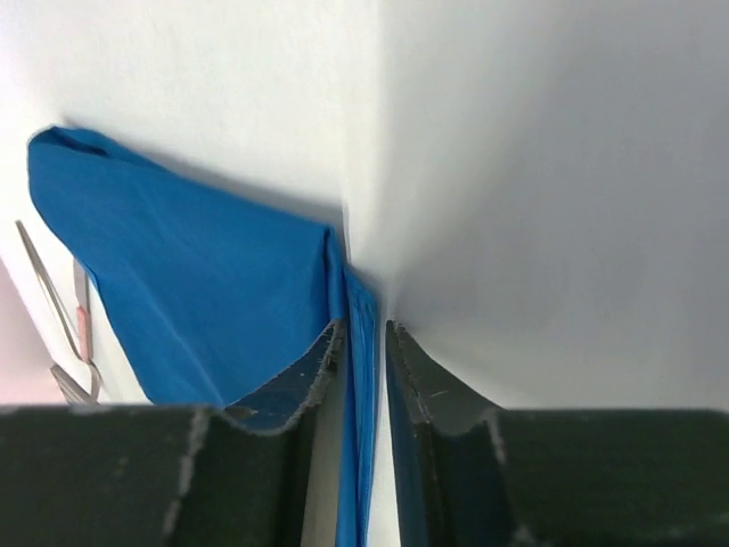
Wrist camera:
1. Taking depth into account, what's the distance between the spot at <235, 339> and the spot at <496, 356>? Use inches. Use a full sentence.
The vector from the spot at <235, 339> to the spot at <496, 356> has a length of 5.5 inches.
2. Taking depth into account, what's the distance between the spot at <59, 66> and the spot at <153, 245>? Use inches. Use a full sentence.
The vector from the spot at <59, 66> to the spot at <153, 245> has a length of 5.0 inches.
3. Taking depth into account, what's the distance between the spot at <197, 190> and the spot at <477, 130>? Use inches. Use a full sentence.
The vector from the spot at <197, 190> to the spot at <477, 130> has a length of 5.2 inches.
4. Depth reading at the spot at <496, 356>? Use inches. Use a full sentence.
The spot at <496, 356> has a depth from the camera of 5.7 inches.
